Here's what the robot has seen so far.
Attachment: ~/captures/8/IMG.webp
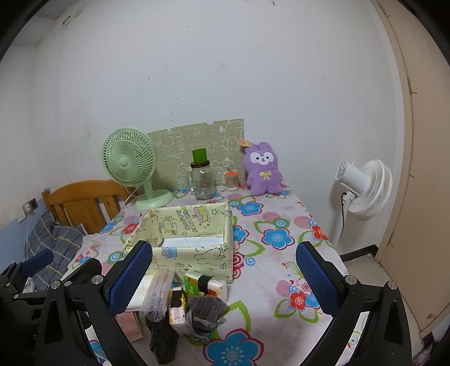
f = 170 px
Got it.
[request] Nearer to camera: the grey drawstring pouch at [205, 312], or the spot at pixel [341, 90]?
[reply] The grey drawstring pouch at [205, 312].
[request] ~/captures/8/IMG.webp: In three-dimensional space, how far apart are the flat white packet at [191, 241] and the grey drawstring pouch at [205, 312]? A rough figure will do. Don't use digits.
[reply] Nine inches.
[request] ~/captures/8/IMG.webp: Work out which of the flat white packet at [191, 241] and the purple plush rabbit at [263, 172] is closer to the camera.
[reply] The flat white packet.
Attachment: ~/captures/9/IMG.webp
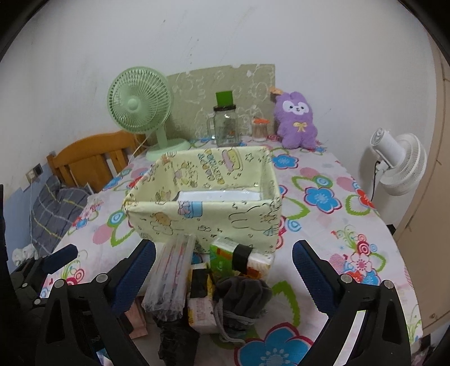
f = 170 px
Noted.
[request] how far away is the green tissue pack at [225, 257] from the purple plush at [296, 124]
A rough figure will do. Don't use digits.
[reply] Eighteen inches.
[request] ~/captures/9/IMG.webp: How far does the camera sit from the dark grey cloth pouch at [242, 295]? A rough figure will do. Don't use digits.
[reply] Six inches.
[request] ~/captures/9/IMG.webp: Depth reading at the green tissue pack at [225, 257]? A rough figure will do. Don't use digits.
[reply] Seven inches.
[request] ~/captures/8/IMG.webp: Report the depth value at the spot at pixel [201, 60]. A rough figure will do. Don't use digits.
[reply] Twenty-two inches.
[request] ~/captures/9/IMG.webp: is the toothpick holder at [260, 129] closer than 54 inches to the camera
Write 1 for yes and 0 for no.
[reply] 1
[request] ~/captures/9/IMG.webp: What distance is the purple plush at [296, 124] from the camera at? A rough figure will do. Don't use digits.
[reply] Nineteen inches.
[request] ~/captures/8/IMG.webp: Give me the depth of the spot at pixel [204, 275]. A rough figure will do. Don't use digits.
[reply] Ten inches.
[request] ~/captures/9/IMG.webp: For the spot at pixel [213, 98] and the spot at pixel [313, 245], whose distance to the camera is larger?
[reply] The spot at pixel [213, 98].
